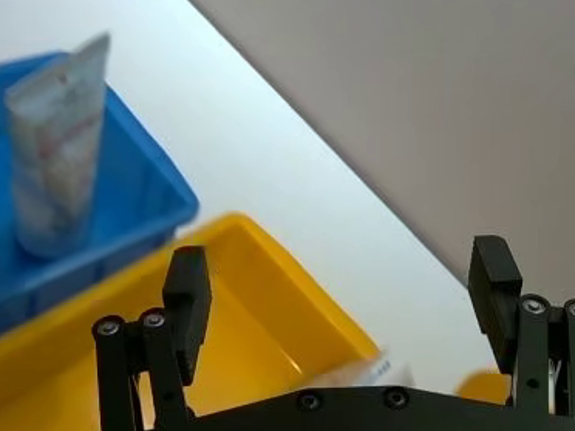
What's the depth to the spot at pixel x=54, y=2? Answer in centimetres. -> roughly 58.1 centimetres
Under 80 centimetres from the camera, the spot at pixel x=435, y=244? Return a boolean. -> true
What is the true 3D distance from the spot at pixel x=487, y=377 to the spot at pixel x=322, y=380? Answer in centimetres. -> roughly 10.8 centimetres
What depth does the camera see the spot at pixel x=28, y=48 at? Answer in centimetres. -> roughly 54.4 centimetres
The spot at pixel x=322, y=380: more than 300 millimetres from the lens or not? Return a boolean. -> true
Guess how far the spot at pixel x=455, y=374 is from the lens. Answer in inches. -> roughly 19.0 inches
